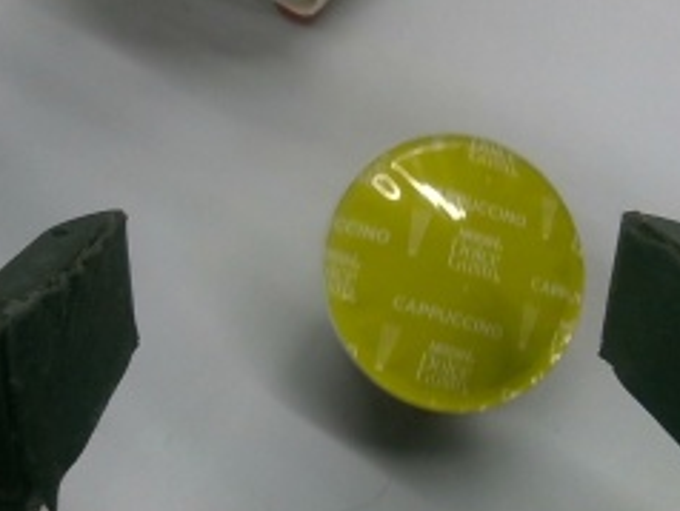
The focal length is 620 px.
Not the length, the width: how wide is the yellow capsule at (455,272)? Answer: To fit around the yellow capsule at (455,272), the fingers should spread 5.3cm.
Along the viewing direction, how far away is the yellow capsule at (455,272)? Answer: The estimated depth of the yellow capsule at (455,272) from the camera is 12.0cm.
